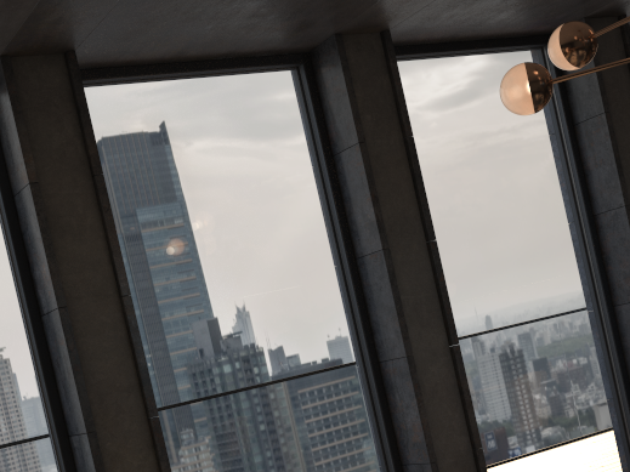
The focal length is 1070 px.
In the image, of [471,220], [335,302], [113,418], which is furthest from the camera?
[471,220]

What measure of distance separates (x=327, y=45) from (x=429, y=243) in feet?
4.03

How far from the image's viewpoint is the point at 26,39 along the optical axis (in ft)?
16.2

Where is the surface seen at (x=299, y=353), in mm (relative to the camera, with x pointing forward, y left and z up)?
(5925, 83, -645)

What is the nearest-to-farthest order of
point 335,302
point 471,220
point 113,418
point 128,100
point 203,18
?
1. point 113,418
2. point 203,18
3. point 128,100
4. point 335,302
5. point 471,220

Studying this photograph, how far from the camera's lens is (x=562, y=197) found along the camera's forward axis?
7232 mm

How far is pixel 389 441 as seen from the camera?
6.07 m

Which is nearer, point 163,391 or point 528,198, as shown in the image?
point 163,391

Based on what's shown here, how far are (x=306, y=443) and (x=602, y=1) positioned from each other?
325cm

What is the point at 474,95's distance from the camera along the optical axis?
7.00m

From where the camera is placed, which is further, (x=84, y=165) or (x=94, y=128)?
(x=94, y=128)

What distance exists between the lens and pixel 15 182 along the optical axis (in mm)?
5144

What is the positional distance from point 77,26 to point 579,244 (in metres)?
3.72

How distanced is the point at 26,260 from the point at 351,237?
1926 mm

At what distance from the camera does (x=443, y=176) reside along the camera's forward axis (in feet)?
22.1

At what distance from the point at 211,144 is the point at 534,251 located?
2.30 m

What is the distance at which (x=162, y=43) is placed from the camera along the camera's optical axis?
551 cm

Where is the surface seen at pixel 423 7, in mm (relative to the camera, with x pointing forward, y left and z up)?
(6104, -562, 1198)

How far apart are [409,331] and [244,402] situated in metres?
1.02

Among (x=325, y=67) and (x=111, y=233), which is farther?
(x=325, y=67)

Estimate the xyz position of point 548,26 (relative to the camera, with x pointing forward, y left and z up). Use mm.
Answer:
(7197, -1435, 1280)

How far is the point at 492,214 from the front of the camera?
6883 mm

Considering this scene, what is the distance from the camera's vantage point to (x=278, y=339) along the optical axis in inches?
231
